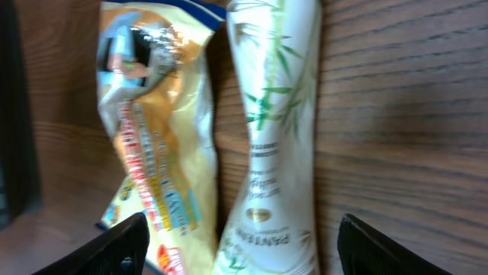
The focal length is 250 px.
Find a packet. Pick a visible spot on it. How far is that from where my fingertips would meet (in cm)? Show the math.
Where the fingertips would meet: pixel (241, 227), depth ≈ 9.5 cm
Packet: pixel (155, 92), depth ≈ 13.8 cm
Ahead = object depth − fingertip depth = 13.8 − 9.5 = 4.3 cm
Right of the fingertips ≈ -4.8 cm
Down from the fingertips ≈ -5.9 cm
Total distance = √(ahead² + right² + down²) = √(4.3² + (-4.8)² + (-5.9)²) = 8.7 cm
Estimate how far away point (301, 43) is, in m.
0.111
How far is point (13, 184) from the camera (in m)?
0.347
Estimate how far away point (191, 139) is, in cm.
17.0
